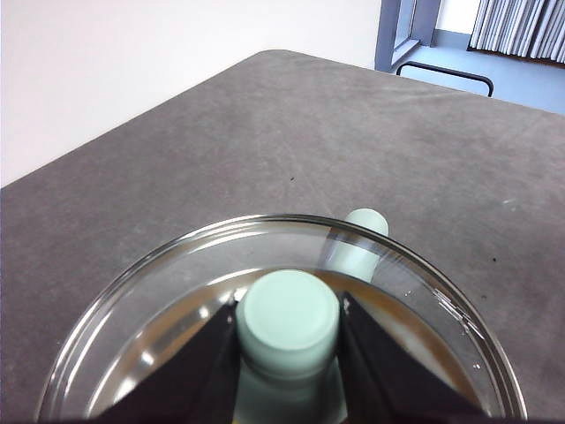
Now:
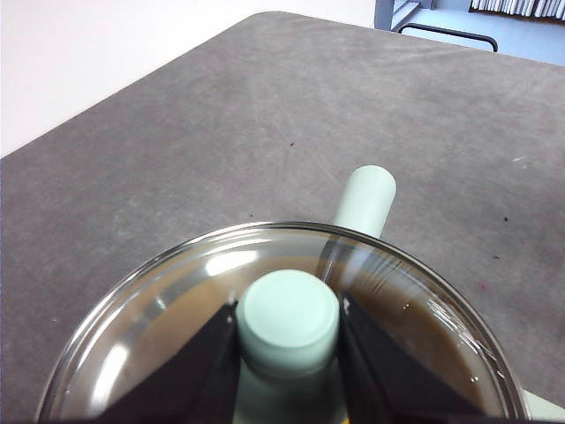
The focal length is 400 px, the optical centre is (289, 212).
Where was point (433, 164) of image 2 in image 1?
[426, 203]
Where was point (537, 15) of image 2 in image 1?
[532, 56]
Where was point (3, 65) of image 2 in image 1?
[21, 95]
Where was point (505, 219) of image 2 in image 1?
[493, 259]
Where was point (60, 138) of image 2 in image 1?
[70, 164]
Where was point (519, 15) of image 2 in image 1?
[515, 55]
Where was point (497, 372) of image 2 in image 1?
moved
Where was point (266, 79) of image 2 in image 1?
[269, 115]
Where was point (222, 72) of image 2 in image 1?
[228, 107]
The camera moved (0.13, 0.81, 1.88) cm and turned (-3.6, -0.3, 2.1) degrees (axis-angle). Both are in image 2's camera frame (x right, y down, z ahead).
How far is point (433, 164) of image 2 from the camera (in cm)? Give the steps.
Same point in image 1: (426, 203)
Lens distortion: small
Corrected for the turn = (426, 203) rotated by (3.6, 0.3, -2.1) degrees = (428, 173)
Shift in y = 173 - 164 = 9 px, too small to triangulate
Depth by eye ≈ 44.9 cm
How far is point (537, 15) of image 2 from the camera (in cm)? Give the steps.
Same point in image 1: (532, 56)
Lens distortion: small
Corrected for the turn = (532, 56) rotated by (3.6, 0.3, -2.1) degrees = (535, 16)
Shift in x = 535 - 537 = -2 px, too small to triangulate
Depth by eye ≈ 258.9 cm
